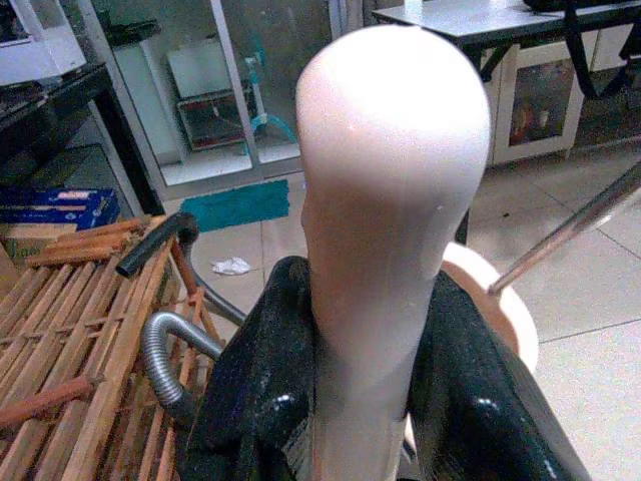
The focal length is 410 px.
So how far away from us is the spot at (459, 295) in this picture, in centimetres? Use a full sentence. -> The estimated depth of the spot at (459, 295) from the camera is 6.9 cm.
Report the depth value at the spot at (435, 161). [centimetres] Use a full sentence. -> The image puts the spot at (435, 161) at a depth of 5.7 cm.
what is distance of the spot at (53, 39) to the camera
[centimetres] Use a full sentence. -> The z-distance from the camera to the spot at (53, 39) is 103.9 cm.
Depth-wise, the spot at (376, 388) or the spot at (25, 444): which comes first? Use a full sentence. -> Measured from the camera, the closer of the spot at (376, 388) and the spot at (25, 444) is the spot at (376, 388).
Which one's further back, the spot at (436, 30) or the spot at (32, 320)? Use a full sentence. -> Of the spot at (436, 30) and the spot at (32, 320), the more remote from the camera is the spot at (436, 30).
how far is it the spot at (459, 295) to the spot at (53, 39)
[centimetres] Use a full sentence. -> The straight-line distance between the spot at (459, 295) and the spot at (53, 39) is 131.2 cm.
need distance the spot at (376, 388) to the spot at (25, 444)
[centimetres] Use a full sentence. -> From the spot at (376, 388) to the spot at (25, 444) it is 58.7 cm.
